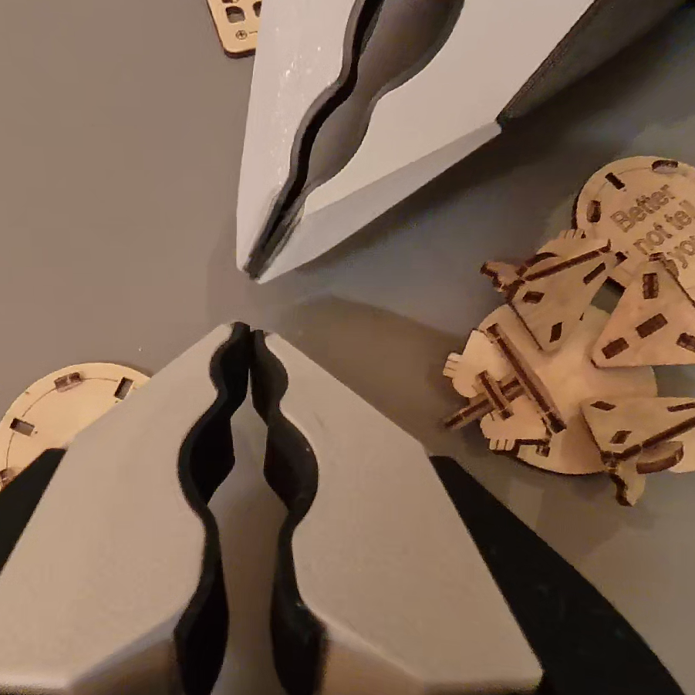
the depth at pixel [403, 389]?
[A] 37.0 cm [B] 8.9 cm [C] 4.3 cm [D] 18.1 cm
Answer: [D]
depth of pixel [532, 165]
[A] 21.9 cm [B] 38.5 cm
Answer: [A]
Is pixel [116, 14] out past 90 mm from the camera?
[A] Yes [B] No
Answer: [A]
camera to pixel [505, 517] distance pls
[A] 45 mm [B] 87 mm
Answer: [B]
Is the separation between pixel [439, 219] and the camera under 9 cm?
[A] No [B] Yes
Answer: [A]
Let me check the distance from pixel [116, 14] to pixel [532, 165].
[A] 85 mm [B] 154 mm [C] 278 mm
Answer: [B]
